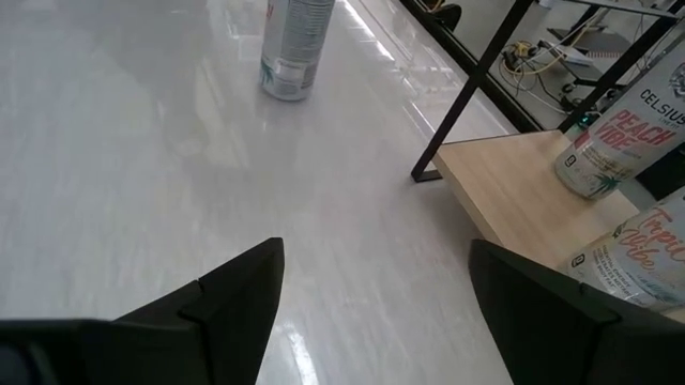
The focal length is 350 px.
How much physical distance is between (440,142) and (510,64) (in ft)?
9.899

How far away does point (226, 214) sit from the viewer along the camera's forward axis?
0.267 meters

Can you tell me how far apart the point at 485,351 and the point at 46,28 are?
1.598 ft

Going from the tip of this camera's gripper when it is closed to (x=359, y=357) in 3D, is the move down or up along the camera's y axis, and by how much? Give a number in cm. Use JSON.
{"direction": "down", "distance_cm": 8.9}

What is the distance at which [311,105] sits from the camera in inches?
15.10

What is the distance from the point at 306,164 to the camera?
1.066 ft

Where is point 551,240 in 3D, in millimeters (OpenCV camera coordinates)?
(171, 39, 286)

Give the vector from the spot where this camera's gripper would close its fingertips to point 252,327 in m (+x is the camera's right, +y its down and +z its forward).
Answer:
(-0.032, 0.012, -0.030)

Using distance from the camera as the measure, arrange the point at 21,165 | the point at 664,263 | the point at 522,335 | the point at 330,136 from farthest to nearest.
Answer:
the point at 330,136 > the point at 21,165 > the point at 664,263 > the point at 522,335

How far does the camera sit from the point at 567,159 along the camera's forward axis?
0.337 metres

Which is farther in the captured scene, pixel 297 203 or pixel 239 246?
pixel 297 203

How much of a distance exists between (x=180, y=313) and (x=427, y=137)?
1.249 feet

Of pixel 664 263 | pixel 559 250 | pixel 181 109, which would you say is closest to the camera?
pixel 664 263

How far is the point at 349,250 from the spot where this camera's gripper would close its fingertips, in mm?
172

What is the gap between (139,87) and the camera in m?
0.323

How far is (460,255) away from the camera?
1.019 feet

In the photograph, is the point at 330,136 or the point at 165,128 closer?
the point at 165,128

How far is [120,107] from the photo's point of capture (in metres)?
0.301

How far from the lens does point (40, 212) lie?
224 mm

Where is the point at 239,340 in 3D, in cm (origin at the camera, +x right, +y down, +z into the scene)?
(-2.3, 3.1, 7.3)

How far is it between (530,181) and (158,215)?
321 millimetres

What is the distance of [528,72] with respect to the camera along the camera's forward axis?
2912 mm

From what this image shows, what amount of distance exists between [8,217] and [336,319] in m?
0.220

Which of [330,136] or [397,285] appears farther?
[330,136]

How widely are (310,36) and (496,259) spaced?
0.288 m

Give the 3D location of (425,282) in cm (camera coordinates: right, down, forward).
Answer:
(6.4, 7.2, 28.0)

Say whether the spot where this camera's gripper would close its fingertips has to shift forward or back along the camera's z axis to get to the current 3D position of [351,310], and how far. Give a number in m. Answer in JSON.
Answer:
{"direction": "forward", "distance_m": 0.138}
